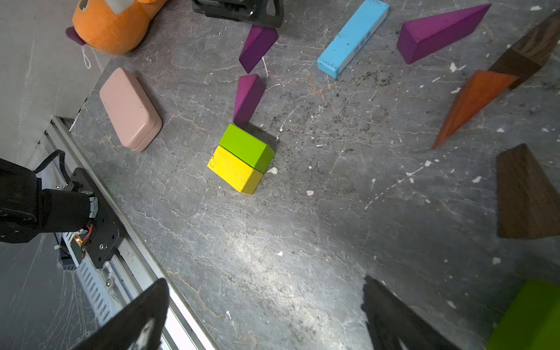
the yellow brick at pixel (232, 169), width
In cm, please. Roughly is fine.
3

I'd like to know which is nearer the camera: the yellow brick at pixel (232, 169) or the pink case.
yellow brick

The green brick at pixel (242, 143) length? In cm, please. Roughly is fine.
7

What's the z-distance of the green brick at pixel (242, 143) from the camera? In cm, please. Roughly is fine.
23

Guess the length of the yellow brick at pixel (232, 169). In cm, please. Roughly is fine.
6

